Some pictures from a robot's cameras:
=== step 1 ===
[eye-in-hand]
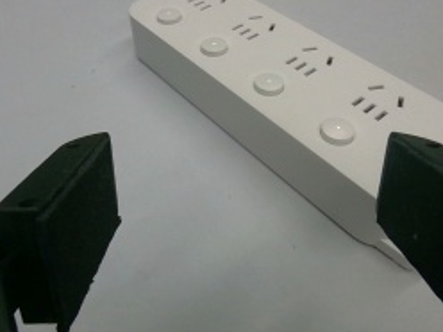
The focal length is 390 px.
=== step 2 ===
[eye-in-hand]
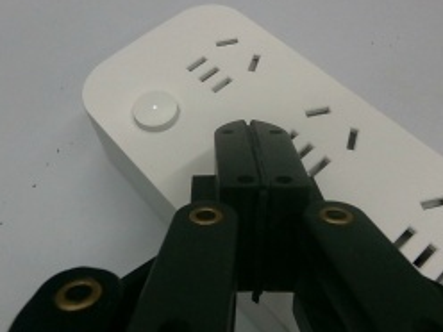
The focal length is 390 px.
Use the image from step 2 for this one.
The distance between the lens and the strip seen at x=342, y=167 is 112 millimetres.
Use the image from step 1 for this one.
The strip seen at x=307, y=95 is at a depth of 185 millimetres.
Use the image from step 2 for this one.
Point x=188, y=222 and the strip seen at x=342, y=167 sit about 58 millimetres from each other.
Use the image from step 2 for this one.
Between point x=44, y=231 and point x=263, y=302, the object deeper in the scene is point x=44, y=231.
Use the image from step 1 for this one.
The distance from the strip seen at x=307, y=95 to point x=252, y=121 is 29 millimetres.
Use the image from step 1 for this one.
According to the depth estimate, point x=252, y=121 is 188 millimetres from the camera.
